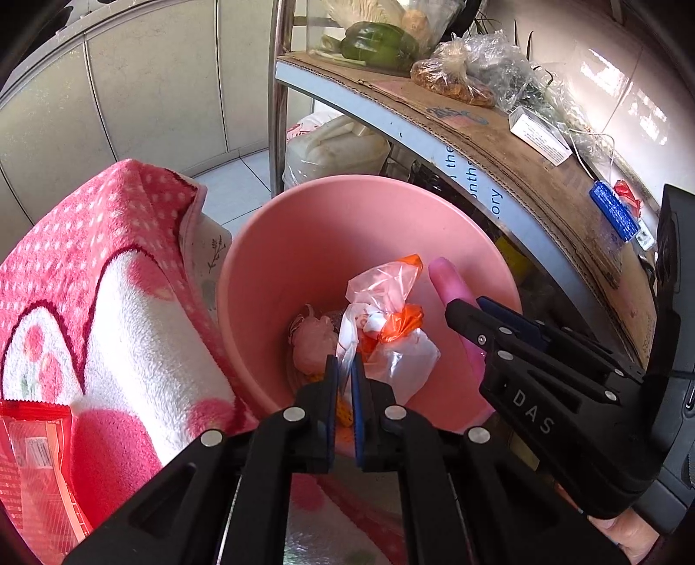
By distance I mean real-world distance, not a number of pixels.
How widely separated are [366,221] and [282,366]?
0.182 metres

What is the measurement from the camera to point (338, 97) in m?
0.264

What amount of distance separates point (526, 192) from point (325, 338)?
0.244 m

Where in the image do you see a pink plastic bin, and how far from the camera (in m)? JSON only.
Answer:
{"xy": [304, 225], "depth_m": 0.231}

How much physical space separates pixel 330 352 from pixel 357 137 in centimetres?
37.9

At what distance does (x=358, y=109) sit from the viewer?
25.5 centimetres

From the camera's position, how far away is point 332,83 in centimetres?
25.0

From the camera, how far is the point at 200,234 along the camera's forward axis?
0.813 ft

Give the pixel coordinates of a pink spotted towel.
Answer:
[108, 282]

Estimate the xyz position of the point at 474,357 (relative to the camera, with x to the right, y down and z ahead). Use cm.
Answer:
(7.1, 3.4, 13.4)

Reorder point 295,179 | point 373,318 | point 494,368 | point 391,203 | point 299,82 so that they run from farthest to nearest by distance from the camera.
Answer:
1. point 295,179
2. point 299,82
3. point 391,203
4. point 373,318
5. point 494,368

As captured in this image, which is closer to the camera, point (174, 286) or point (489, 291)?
point (174, 286)

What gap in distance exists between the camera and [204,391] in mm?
93

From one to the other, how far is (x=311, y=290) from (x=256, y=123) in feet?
2.804

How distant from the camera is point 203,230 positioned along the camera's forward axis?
25.2cm

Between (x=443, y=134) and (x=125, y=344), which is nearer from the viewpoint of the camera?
(x=125, y=344)

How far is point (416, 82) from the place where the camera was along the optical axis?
0.805 ft

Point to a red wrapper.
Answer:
[35,456]

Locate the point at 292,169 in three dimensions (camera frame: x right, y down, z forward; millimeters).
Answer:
(-96, -229, 436)

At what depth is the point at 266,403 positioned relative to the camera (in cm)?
12.6
